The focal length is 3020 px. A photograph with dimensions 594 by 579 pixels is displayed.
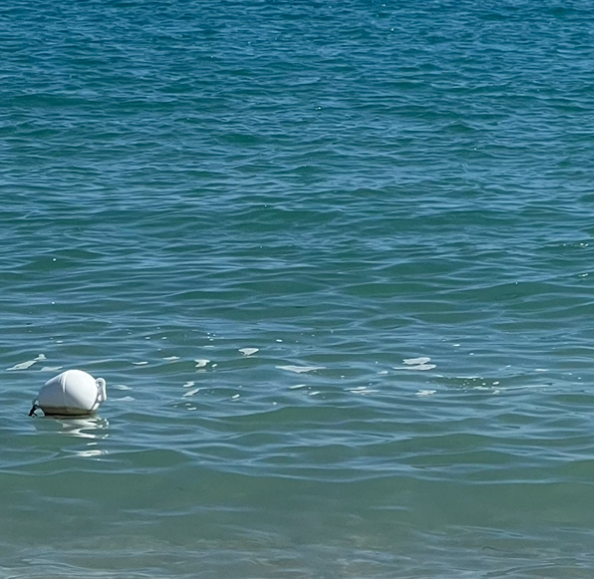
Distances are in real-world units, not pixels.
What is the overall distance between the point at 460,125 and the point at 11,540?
22.8 metres

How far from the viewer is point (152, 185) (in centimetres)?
3368

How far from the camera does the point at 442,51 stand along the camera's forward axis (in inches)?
1933

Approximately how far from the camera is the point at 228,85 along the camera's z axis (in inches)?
1736

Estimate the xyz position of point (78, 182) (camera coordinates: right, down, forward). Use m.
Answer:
(-2.46, -1.20, 34.04)

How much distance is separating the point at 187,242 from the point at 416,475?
10919 mm

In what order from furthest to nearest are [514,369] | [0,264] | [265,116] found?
[265,116] > [0,264] > [514,369]

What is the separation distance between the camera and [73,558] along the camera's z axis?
16697 mm

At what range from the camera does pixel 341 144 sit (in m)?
37.3

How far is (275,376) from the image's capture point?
22.2 meters

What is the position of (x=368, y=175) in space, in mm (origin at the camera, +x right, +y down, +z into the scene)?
(812, -1295, 34478)

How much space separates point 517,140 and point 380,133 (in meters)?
1.86

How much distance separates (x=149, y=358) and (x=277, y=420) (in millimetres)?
2777

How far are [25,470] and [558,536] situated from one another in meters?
3.67

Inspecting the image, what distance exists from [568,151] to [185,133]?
16.7ft

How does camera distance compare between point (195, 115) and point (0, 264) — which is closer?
point (0, 264)

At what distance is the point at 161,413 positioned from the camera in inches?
819

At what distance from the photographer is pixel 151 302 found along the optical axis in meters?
25.6

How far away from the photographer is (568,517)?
57.9 ft

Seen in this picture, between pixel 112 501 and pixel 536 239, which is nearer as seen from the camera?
pixel 112 501

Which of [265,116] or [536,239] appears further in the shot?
[265,116]

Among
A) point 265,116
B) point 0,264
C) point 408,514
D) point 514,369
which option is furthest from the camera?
point 265,116

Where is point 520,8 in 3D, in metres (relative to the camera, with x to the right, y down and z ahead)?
(4.25, -5.34, 57.44)
